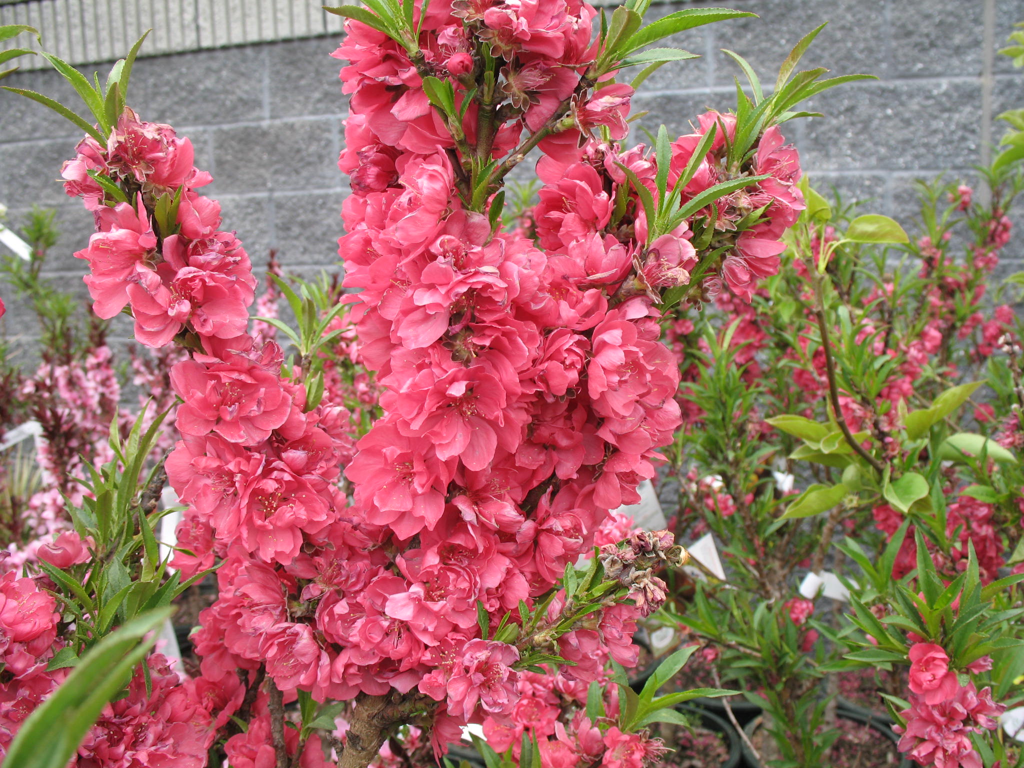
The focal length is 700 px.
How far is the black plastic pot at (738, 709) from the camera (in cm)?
179.8
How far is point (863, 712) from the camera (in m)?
1.758
